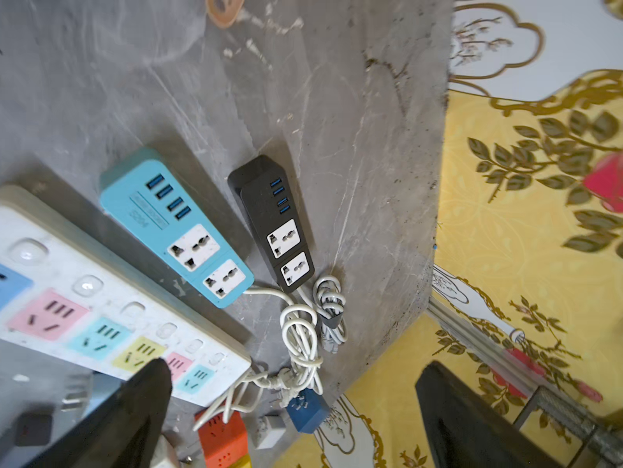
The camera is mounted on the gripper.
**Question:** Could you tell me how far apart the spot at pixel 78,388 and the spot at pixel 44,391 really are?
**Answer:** 25 millimeters

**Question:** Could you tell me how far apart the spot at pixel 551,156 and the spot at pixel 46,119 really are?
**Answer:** 522 millimeters

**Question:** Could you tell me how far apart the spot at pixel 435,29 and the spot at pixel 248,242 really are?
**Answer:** 319 millimeters

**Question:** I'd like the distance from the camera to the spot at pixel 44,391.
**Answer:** 216 millimeters

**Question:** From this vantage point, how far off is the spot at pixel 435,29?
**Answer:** 317 millimeters

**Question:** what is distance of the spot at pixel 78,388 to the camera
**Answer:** 235 millimeters

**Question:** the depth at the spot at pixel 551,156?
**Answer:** 365 millimeters

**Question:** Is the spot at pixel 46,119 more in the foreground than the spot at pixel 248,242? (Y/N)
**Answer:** Y

